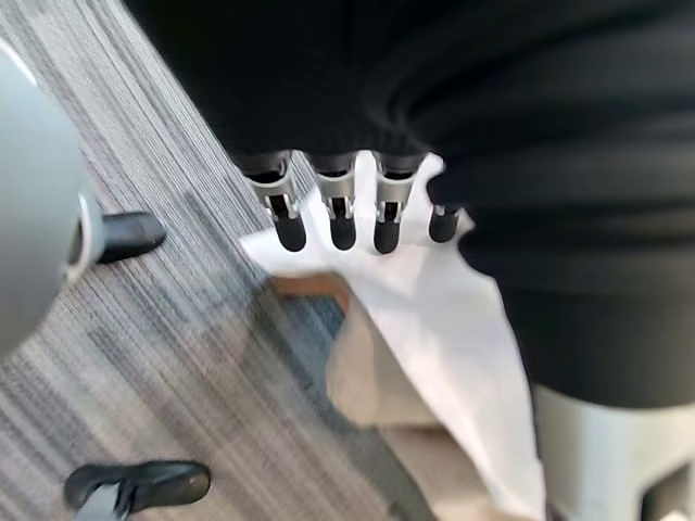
Estimate the distance from the camera to point (x=276, y=426). Answer in cm.
58.6 cm
Checking: how far is point (x=503, y=337) from my camera right now (cm)?
16.9 cm
Point (x=539, y=449) — depth (cm)?
7.4 cm
Tell me the distance between point (x=539, y=449) and point (x=276, y=426). Answer in cm.
59.4 cm
Range to point (x=158, y=461) (cm)?
52.3 cm
